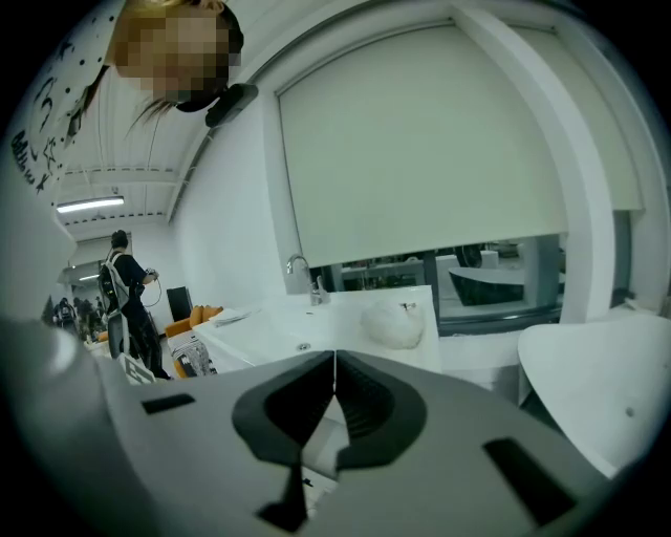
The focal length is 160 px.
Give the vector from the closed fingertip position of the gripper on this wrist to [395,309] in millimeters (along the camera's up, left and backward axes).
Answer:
(-40, -147, -258)

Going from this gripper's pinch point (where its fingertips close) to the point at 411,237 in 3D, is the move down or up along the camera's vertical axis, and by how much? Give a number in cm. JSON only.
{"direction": "up", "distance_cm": 21.5}

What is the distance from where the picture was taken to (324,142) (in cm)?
81.9

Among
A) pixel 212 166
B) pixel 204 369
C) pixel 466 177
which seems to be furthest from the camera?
pixel 212 166

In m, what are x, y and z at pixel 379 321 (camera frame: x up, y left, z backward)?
(-0.126, -0.104, -0.381)

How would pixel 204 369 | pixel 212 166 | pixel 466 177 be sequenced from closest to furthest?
1. pixel 466 177
2. pixel 204 369
3. pixel 212 166

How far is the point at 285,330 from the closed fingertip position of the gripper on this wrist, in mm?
660

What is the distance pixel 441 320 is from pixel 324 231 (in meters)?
0.945

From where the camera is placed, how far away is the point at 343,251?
0.899 m

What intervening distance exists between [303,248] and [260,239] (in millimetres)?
289

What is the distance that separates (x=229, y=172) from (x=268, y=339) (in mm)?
1362

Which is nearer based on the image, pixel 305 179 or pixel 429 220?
pixel 429 220

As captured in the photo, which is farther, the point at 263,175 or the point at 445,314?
the point at 445,314

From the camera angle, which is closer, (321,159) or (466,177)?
(466,177)

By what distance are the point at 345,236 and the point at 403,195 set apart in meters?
0.370

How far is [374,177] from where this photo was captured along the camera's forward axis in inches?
28.97

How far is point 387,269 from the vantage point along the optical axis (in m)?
1.352

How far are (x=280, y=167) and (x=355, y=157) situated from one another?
1.800 ft

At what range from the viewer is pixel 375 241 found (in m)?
0.800

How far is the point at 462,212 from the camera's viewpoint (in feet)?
1.899

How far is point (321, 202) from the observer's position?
909mm

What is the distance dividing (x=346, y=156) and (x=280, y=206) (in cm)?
50.2

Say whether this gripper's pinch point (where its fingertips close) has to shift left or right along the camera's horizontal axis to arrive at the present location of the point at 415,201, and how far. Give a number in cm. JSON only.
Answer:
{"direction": "right", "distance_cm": 37.5}

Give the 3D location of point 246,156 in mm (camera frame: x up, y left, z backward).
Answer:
(844, 668, -925)

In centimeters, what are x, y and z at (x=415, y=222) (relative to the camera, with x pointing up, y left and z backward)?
(23.0, -36.9, -69.0)

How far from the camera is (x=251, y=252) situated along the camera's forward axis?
3.404ft

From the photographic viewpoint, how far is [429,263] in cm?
72.4
